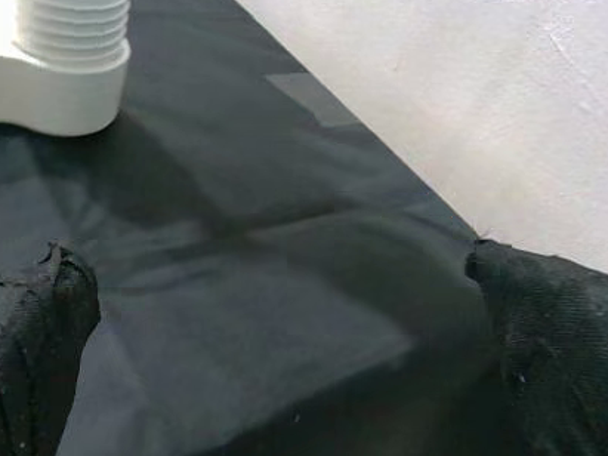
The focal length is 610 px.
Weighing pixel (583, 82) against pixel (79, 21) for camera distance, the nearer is pixel (79, 21).
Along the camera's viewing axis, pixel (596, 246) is 434 millimetres out.
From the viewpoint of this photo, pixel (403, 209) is 342 millimetres away.
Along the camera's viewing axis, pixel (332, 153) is 358 millimetres out.
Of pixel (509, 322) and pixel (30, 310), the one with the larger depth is pixel (509, 322).
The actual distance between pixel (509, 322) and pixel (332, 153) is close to 268 millimetres.
